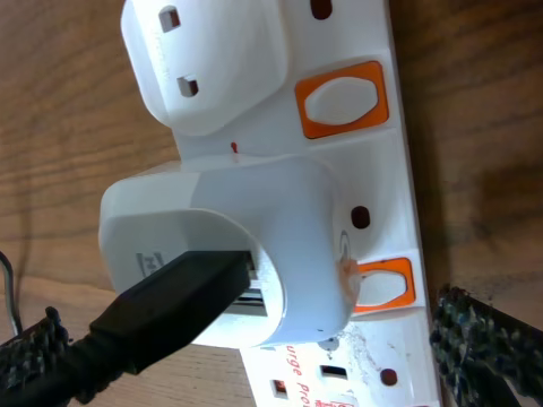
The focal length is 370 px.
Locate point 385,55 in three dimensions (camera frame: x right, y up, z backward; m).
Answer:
(0.028, 0.036, -0.092)

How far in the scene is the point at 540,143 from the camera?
102 millimetres

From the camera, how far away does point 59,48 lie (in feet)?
0.490

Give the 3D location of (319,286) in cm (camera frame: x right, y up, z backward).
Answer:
(1.0, -1.7, -7.8)

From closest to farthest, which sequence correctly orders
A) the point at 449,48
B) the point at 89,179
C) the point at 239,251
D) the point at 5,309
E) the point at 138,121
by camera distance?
the point at 239,251, the point at 449,48, the point at 138,121, the point at 89,179, the point at 5,309

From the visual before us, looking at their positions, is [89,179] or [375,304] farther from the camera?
[89,179]

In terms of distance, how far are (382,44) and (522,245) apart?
7.1 centimetres

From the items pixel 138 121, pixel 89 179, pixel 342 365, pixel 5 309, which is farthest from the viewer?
pixel 5 309

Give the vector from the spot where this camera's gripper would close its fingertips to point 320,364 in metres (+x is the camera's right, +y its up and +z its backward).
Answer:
(0.025, -0.019, -0.029)

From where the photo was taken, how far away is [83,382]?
0.165ft

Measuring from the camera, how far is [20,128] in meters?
0.177

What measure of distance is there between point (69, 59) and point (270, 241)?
5.26 inches

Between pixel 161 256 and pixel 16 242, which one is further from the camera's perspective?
pixel 16 242

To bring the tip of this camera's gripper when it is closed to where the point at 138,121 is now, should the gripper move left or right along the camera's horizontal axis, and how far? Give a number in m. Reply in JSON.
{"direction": "left", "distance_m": 0.046}

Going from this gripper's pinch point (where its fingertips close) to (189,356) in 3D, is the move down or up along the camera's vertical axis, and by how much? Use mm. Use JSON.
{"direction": "down", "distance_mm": 46}

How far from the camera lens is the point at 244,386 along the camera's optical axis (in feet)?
0.593

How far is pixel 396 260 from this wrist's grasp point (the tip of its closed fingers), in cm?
4.9

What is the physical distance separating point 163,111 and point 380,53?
0.200 ft

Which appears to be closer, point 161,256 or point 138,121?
point 161,256

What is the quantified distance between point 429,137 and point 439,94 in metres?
0.012

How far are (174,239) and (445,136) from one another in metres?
0.081

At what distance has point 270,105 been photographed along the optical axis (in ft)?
0.319

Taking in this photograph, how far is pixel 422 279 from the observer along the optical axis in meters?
0.110

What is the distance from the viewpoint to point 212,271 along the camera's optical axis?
0.070 m

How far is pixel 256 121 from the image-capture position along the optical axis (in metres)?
0.100

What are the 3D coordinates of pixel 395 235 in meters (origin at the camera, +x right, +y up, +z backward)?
(0.034, -0.009, -0.104)

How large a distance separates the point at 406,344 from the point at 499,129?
66 millimetres
